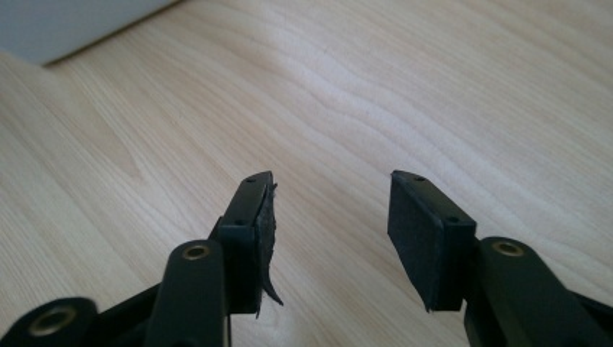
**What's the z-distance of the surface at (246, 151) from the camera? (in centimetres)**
18.6 centimetres.

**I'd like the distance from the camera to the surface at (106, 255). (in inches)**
7.1 inches.

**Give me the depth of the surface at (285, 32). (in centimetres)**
20.3 centimetres.

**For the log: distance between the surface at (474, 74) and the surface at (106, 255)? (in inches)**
9.4 inches.

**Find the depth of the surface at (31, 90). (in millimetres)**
214 millimetres.

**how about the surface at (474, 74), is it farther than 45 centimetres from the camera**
Nope.

